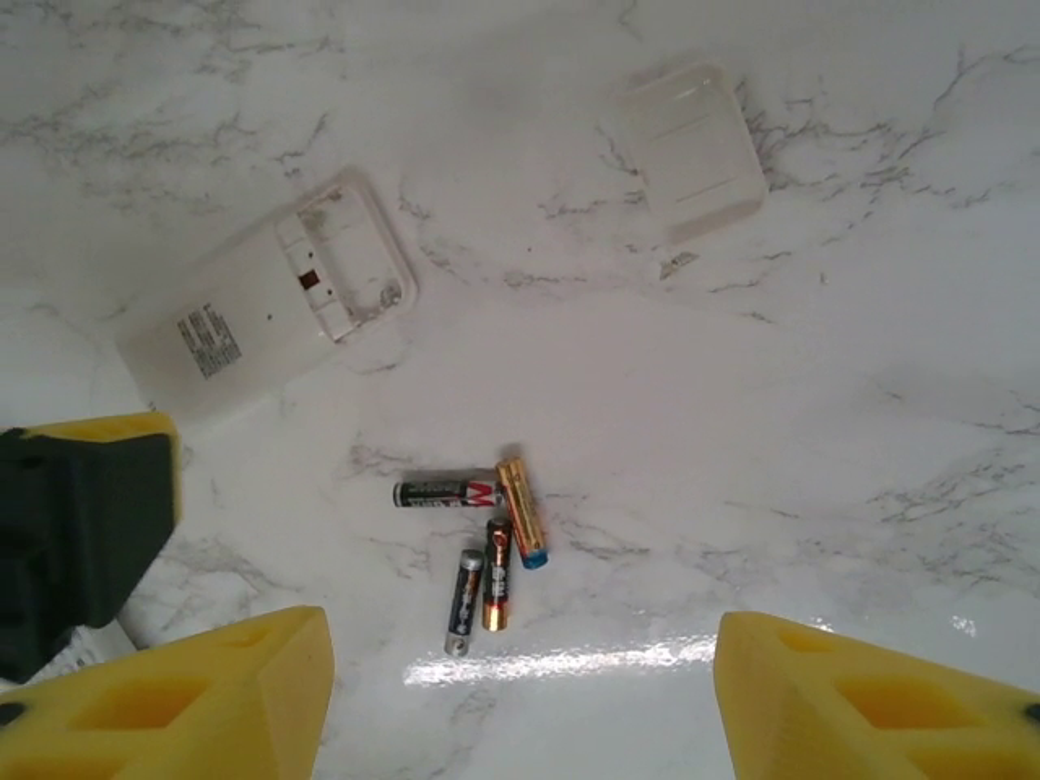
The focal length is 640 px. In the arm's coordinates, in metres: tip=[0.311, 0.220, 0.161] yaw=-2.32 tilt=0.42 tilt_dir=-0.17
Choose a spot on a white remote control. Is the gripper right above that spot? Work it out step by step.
White remote control: pixel (244, 317)
Where the gripper would land: (620, 460)
Gap right in the picture: about -0.143 m
Gap up in the picture: about 0.053 m
Picture right, in the arm's axes = (cos(yaw), sin(yaw)) = (cos(-2.32), sin(-2.32)) = (-0.681, -0.732)
Picture up, in the arm's axes = (-sin(yaw), cos(yaw)) = (0.732, -0.681)
Move = gap right * picture right + gap up * picture up = -0.143 * (-0.681, -0.732) + 0.053 * (0.732, -0.681) = (0.136, 0.069) m
New position = tip + move = (0.311, 0.220) + (0.136, 0.069) = (0.447, 0.289) m
Length of the move = sqrt(0.136^2 + 0.069^2) = 0.153 m
Lined up (within 0.02 m)? 0.153 >= 0.02, so no
